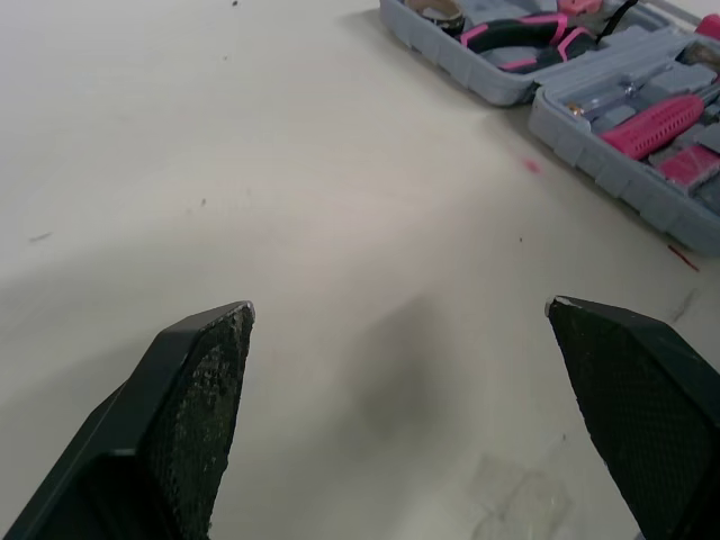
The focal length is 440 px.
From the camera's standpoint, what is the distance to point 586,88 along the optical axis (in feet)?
0.789

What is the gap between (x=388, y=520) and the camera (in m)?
0.113

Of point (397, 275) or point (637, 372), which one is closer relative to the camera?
point (637, 372)

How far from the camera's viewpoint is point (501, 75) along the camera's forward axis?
0.227 meters

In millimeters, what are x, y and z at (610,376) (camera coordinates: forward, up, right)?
(78, -19, 44)

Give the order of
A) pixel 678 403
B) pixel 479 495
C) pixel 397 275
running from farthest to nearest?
pixel 397 275 > pixel 479 495 > pixel 678 403

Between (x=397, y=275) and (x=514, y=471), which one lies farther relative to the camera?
(x=397, y=275)

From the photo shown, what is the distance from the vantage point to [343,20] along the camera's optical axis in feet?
0.919

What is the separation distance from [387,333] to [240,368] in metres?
0.062

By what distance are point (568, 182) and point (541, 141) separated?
0.100 feet

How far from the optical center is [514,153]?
224 millimetres

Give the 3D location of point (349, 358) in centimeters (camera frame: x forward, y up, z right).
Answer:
(13.7, -2.7, -0.4)

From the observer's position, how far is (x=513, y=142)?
22.9 cm

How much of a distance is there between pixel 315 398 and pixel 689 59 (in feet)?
1.060

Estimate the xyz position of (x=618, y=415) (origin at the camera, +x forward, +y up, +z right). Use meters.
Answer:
(0.076, -0.025, 0.044)

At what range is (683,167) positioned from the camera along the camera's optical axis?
206 mm

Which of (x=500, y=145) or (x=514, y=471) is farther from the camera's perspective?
(x=500, y=145)

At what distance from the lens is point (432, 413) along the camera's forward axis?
0.132 meters

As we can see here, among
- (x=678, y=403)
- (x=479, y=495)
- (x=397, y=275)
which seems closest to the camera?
(x=678, y=403)

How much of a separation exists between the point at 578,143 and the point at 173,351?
0.680ft

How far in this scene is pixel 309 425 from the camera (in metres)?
0.122

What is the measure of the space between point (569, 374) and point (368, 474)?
0.193ft

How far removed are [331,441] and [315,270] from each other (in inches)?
2.33
